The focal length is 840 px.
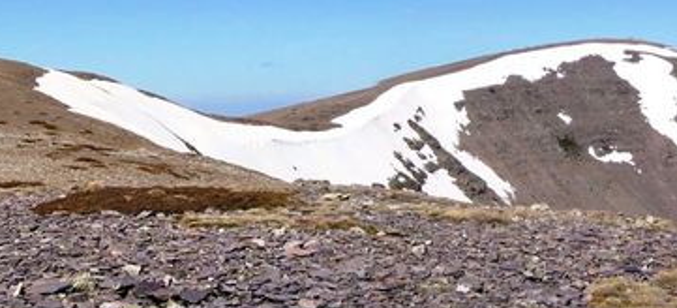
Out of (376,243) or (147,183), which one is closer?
(376,243)

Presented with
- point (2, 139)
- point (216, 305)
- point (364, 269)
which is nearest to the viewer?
point (216, 305)

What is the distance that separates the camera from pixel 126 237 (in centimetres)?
2713

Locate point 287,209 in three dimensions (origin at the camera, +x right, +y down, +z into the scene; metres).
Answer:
(-2.01, 2.21, 33.82)

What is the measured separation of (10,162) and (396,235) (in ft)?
117

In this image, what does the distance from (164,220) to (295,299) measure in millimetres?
12192

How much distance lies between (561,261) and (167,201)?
53.1 ft

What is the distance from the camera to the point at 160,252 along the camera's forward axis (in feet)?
80.0

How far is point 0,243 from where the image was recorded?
26.6 meters

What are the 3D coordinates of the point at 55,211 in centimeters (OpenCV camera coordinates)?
(-1097, 221, 3303)

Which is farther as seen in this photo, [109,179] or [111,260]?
[109,179]

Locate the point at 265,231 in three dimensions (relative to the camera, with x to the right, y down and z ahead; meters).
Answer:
(-2.43, 2.60, 28.29)

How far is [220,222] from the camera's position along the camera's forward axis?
30.1m

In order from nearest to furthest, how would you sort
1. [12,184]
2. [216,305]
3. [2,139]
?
[216,305] < [12,184] < [2,139]

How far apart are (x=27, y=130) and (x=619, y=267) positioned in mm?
62177

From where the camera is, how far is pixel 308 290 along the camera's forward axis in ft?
67.5

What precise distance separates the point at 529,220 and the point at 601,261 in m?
8.92

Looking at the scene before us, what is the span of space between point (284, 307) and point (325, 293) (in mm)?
1306

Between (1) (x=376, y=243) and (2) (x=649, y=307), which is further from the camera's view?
(1) (x=376, y=243)

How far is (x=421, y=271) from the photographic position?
76.0 ft

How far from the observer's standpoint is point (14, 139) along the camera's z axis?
6768cm

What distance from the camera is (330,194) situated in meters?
40.7

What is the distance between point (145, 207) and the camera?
109 feet
